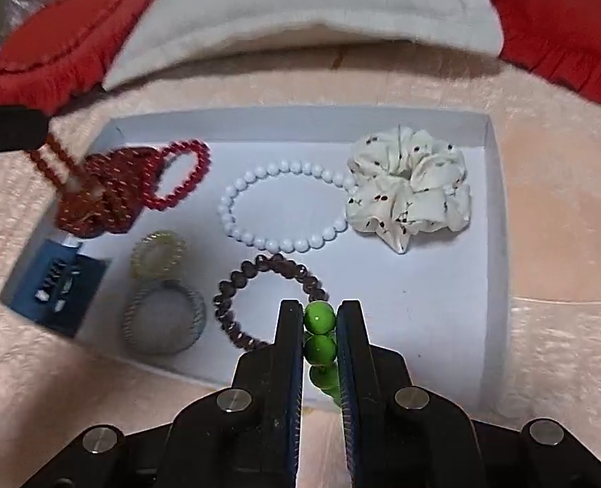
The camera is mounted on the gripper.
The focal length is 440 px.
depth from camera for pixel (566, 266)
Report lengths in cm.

Roughly 22.8 centimetres from the viewpoint.

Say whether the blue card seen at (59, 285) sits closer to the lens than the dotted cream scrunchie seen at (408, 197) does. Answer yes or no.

no

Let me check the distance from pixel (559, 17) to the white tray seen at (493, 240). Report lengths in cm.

About 25.7 centimetres, straight-line.

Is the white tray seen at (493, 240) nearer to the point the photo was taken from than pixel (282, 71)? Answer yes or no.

yes

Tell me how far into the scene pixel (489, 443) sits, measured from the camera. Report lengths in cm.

The camera is 7.1 centimetres from pixel (489, 443).

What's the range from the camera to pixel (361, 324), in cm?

Pixel (361, 324) sits about 11.0 centimetres away.

